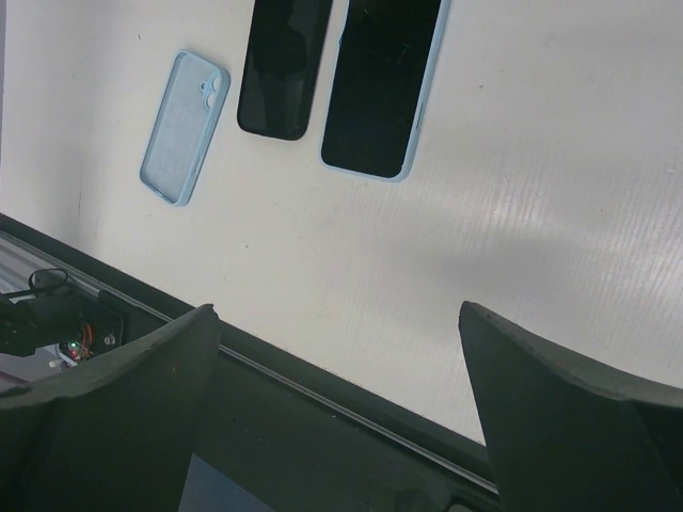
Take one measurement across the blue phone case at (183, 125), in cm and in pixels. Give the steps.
Physical span ≈ 15.2 cm
Opposite edges: (159, 195), (206, 60)
Span in the image = √((206 - 159)² + (195 - 60)²) = 143 px
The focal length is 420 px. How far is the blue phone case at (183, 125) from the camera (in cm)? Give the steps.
Distance = focal length · physical span / span in the image = 420 · 15.2 / 143 = 44.6 cm
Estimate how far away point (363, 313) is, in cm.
35.8
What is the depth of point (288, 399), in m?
0.402
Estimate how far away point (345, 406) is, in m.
0.377
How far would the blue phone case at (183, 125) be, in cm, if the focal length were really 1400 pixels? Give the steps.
Distance = focal length · physical span / span in the image = 1400 · 15.2 / 143 = 148.8 cm
